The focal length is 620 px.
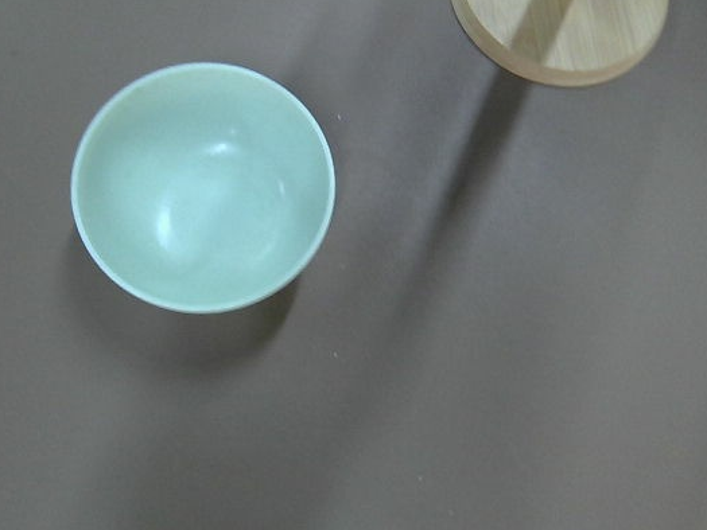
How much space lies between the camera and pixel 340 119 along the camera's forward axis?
398 mm

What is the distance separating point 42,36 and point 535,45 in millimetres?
317

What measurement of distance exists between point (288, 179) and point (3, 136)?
0.585ft

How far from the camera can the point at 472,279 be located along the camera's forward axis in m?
0.380

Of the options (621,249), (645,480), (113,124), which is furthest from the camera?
(621,249)

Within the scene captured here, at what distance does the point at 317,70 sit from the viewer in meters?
0.404

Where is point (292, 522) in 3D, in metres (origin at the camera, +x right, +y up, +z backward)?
(-0.033, -0.141, -0.337)

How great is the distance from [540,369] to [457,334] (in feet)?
0.174

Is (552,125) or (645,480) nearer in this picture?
(645,480)

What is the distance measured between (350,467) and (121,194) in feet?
0.661

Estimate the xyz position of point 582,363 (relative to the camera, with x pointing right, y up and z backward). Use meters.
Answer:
(0.136, -0.059, -0.374)

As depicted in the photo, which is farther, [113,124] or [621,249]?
[621,249]

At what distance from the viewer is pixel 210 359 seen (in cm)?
35.4

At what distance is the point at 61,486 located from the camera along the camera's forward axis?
33.0cm

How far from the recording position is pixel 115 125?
1.092ft

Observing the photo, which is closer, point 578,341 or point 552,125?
point 578,341

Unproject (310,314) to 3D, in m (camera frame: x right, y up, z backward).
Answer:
(-0.025, -0.029, -0.366)

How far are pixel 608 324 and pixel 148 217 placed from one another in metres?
0.281

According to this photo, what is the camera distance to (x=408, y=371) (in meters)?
0.363

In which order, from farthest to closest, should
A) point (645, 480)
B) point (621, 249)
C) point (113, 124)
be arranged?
point (621, 249) → point (645, 480) → point (113, 124)

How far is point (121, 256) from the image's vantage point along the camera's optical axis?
0.333 meters

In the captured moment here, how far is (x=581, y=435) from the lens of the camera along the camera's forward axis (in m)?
0.364

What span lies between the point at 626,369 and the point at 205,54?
32.6 cm
